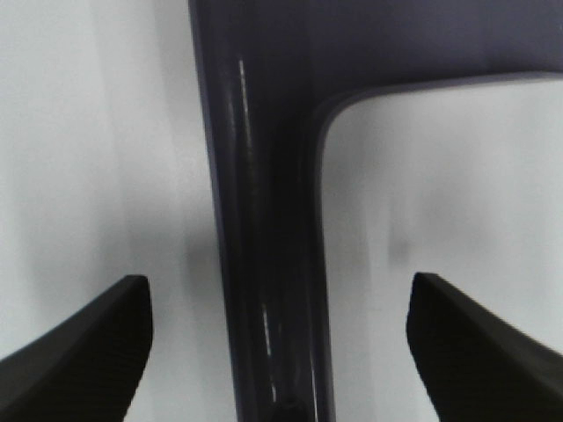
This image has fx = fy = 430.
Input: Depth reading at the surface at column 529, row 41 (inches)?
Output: 5.2 inches
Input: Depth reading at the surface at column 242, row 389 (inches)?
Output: 5.7 inches
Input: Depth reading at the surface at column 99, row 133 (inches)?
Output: 5.2 inches
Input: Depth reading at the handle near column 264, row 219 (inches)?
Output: 5.3 inches
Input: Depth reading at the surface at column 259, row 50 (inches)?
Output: 5.0 inches
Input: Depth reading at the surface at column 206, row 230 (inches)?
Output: 5.4 inches
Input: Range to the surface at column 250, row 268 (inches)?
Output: 5.4 inches
